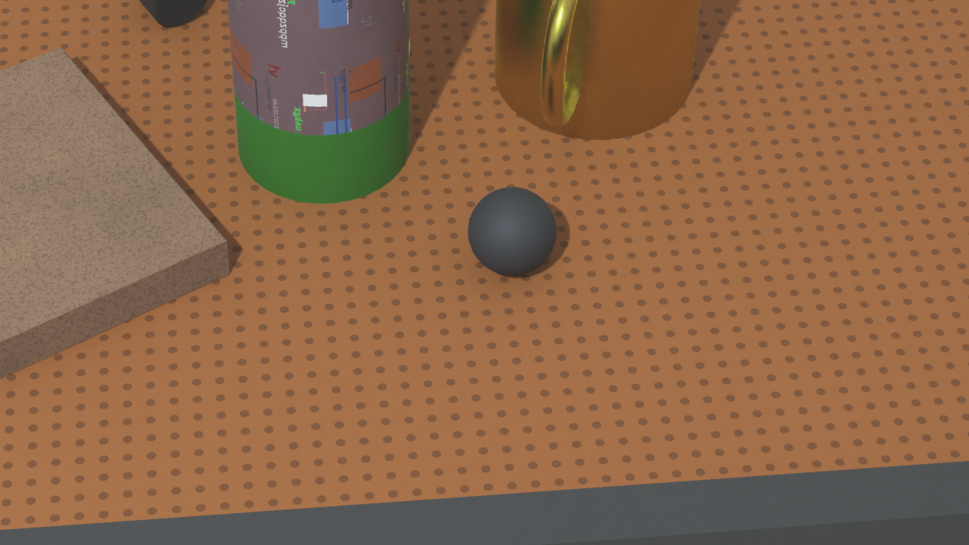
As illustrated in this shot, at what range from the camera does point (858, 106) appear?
1.107m

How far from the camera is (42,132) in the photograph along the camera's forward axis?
105.4 cm

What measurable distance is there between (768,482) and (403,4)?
13.62 inches

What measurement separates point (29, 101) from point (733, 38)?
0.323m

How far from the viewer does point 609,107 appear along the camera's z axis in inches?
42.34

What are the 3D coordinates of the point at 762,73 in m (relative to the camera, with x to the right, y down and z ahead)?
(0.127, -0.091, 1.122)

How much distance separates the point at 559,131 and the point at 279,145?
0.429 feet

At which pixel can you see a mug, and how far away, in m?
(595, 63), 1.057 m

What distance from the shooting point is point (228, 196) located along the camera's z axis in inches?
41.71

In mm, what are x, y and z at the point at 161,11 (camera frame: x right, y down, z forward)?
(-148, -120, 1124)

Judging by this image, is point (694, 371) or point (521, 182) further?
point (521, 182)

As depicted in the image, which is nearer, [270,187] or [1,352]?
[1,352]

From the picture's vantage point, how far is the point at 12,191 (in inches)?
40.49

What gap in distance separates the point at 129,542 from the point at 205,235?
0.311 m

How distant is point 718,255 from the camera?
1039 millimetres

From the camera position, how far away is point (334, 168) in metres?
1.043

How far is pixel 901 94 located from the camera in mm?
1114

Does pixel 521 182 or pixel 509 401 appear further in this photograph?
pixel 521 182
